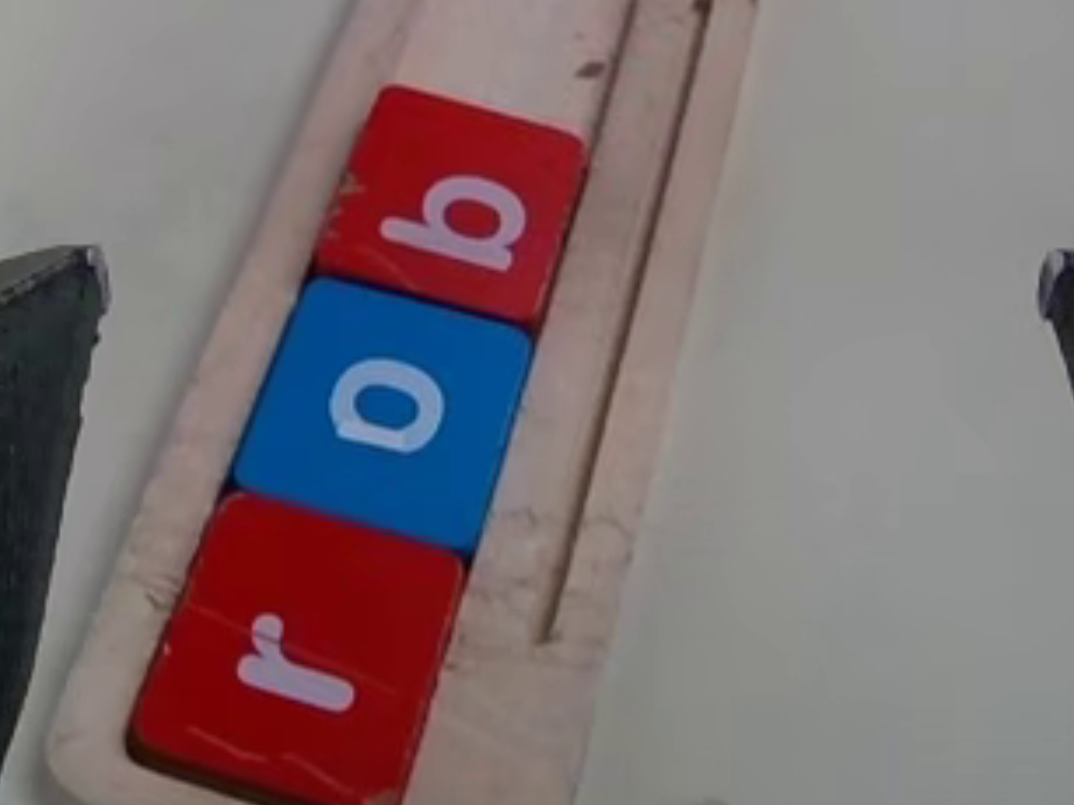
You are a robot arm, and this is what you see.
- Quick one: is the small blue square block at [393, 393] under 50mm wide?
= Yes.
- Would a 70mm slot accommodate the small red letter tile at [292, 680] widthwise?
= Yes.
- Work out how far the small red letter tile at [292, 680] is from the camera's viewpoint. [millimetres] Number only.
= 157
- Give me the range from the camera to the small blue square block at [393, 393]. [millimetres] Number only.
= 176
